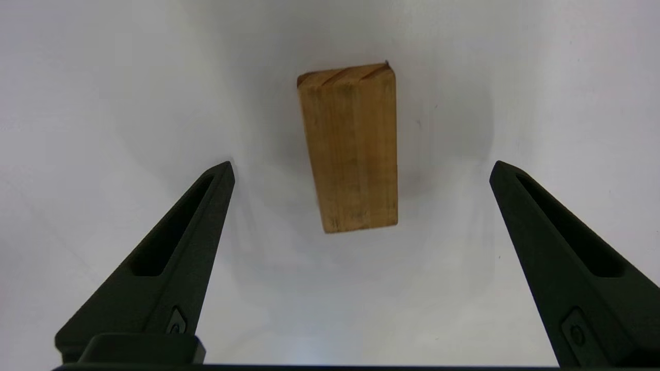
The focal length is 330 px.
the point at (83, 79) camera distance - 15cm
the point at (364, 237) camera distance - 22cm
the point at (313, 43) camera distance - 15cm
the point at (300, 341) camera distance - 28cm
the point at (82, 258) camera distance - 21cm
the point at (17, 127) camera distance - 16cm
